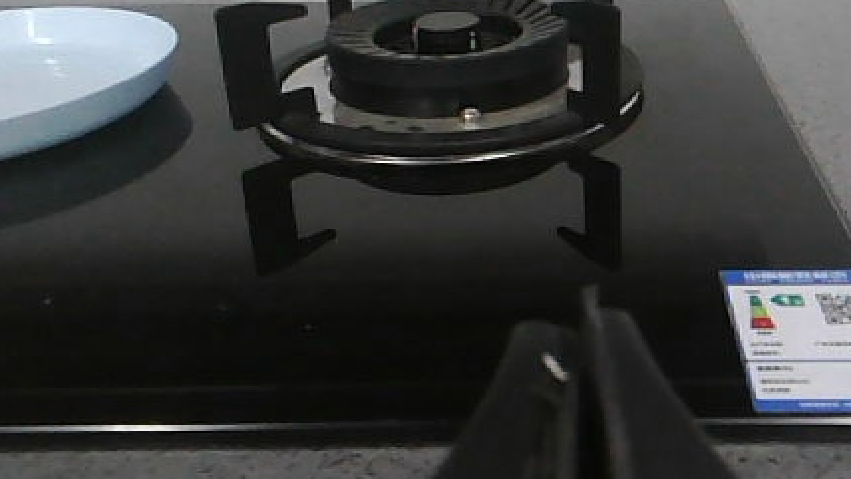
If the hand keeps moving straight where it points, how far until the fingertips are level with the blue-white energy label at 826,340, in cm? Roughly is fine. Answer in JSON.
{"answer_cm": 13}
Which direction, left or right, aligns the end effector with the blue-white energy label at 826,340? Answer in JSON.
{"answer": "right"}
